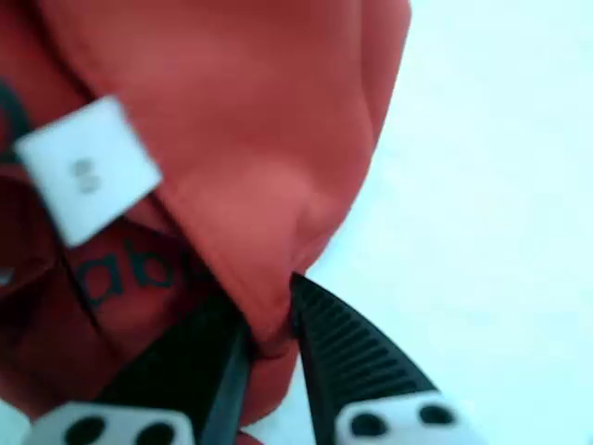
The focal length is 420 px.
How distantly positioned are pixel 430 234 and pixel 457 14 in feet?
0.25

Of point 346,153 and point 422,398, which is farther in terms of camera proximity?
point 346,153

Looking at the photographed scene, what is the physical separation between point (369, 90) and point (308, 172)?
0.04 metres

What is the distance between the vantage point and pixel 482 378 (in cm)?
15.3

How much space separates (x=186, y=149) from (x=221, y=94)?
0.054 feet

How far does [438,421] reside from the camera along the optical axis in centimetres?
7.8

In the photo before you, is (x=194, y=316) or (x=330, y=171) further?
(x=330, y=171)

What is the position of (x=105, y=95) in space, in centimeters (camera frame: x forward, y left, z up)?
(9.1, 4.2, 2.8)

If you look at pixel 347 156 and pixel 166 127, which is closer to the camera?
pixel 166 127

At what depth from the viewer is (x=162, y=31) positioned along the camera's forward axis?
9.4 cm

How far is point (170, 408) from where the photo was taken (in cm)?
8.0

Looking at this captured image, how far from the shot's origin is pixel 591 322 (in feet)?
0.49

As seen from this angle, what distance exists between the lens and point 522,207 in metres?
0.15

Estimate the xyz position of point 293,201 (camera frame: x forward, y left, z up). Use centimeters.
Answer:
(12.1, 0.1, 0.6)

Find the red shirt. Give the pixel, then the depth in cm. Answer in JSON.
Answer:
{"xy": [233, 139], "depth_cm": 10.8}

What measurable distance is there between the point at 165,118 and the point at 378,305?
0.10m

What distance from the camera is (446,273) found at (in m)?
0.15

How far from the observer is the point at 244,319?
109 mm
